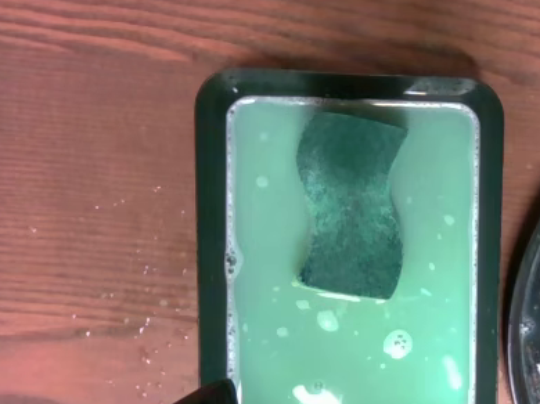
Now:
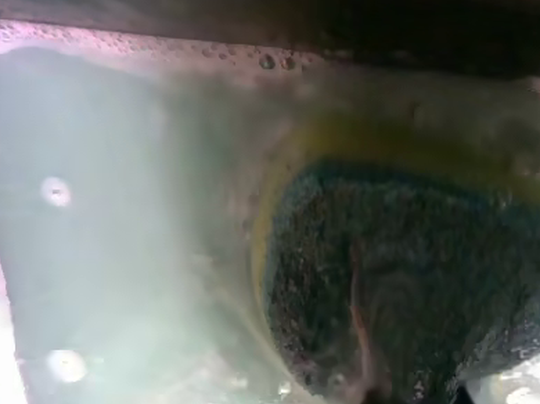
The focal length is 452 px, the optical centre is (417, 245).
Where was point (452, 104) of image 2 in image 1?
[354, 106]
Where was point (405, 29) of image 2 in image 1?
[340, 89]
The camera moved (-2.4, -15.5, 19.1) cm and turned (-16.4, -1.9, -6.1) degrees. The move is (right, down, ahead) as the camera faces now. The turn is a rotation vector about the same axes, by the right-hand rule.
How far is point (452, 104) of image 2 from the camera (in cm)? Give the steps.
In image 1: (354, 106)
Lens distortion: small
With the camera's turn undone = (354, 106) rotated by (16.4, 1.9, 6.1) degrees = (386, -59)
Shift in y = -59 - 104 = -163 px
Pixels from centre = -59 - 245 = -304 px
Depth = (focal length × move down - pixels from centre × move ahead) / shift = (452 × (-15.5) - (-304) × 19.1) / (-163) = (-7006 - (-5806.4)) / (-163) = -1199.6 / (-163) = 7.4 cm
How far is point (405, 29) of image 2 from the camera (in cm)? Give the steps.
In image 1: (340, 89)
Lens distortion: small
With the camera's turn undone = (340, 89) rotated by (16.4, 1.9, 6.1) degrees = (371, -83)
Shift in y = -83 - 29 = -112 px
Pixels from centre = -83 - 245 = -328 px
Depth = (focal length × move down - pixels from centre × move ahead) / shift = (452 × (-15.5) - (-328) × 19.1) / (-112) = (-7006 - (-6264.8)) / (-112) = -741.2 / (-112) = 6.6 cm
